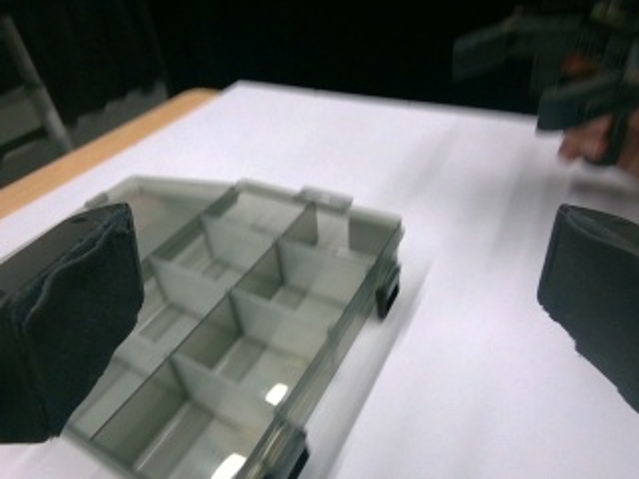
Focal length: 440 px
Given 49 centimeters, is point (268, 218) nearer the camera than that?

yes

What's the camera depth reading for point (522, 290)? [centimeters] Number only.

28.1

how far away is point (470, 272) from the camera in this shot
[centimeters] Number only.

29.8

Depth estimate for point (432, 234), please. [centimeters] Number only.

33.2

How far are point (522, 290) and point (624, 378) from each other? [centimeters] Number only.

22.1

What distance is point (624, 378) from the camera at? [centimeters] Number only.

7.4

How much distance separates the camera from point (206, 346)? [centimeters] Number only.

23.8

I'd like to know the distance between point (268, 218) and point (206, 346). [centimeters] Number only.

11.8

